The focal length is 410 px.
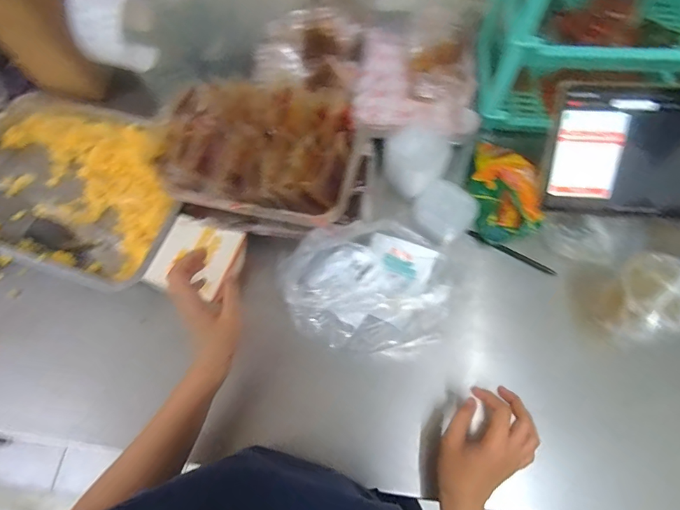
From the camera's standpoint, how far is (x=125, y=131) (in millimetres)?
697

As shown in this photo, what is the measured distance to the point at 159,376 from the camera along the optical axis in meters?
0.602

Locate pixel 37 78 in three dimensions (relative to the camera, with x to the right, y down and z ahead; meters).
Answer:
(-0.593, -0.346, 0.812)

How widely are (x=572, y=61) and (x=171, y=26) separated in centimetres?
57.9

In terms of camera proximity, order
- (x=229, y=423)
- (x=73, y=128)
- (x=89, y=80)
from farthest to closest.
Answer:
(x=89, y=80) → (x=73, y=128) → (x=229, y=423)

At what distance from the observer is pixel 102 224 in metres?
0.678

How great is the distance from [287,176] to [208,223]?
0.170 meters

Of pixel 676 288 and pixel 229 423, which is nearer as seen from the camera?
pixel 676 288

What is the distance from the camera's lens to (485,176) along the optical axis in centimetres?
61.9

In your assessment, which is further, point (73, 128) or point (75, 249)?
point (73, 128)

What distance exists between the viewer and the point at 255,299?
0.650 metres

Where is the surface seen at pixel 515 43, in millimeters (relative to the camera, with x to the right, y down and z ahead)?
(237, -284, 557)

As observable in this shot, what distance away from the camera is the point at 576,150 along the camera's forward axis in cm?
55.2

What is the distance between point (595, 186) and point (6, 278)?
2.856ft

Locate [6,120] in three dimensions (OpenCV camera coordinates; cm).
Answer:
(-58.3, -23.4, 72.5)

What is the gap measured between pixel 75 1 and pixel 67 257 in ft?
1.172

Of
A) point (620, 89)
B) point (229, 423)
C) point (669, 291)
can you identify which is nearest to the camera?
point (669, 291)

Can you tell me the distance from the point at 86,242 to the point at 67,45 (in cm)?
41.9

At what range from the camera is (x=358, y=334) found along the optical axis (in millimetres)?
571

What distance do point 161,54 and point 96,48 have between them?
0.302 feet

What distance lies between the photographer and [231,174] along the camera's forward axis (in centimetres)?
51.5

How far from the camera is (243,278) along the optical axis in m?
0.650

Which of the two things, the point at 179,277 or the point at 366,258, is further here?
the point at 366,258
